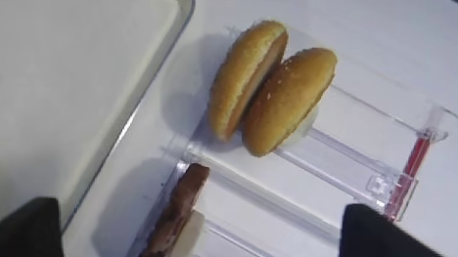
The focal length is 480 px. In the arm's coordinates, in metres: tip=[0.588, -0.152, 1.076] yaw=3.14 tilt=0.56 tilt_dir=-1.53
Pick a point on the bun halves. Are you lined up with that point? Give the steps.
Bun halves: pixel (270, 98)
Going straight down, the gripper lands at: (212, 218)
Error right in the image ≈ 0.040 m
Error up in the image ≈ 0.080 m
Image right, in the arm's axes = (cos(yaw), sin(yaw)) = (cos(3.14), sin(3.14)) = (-1.000, 0.002)
Image up, in the arm's axes = (-sin(yaw), cos(yaw)) = (-0.002, -1.000)
Move = error right · image right + error up · image up = 0.040 · (-1.000, 0.002) + 0.080 · (-0.002, -1.000) = (-0.040, -0.080) m
New position = tip + move = (0.588, -0.152) + (-0.040, -0.080) = (0.548, -0.232) m
Distance to move = √((-0.040)² + (-0.080)²) = 0.089 m
Lined up (within 0.02 m)? 0.089 ≥ 0.02, so no
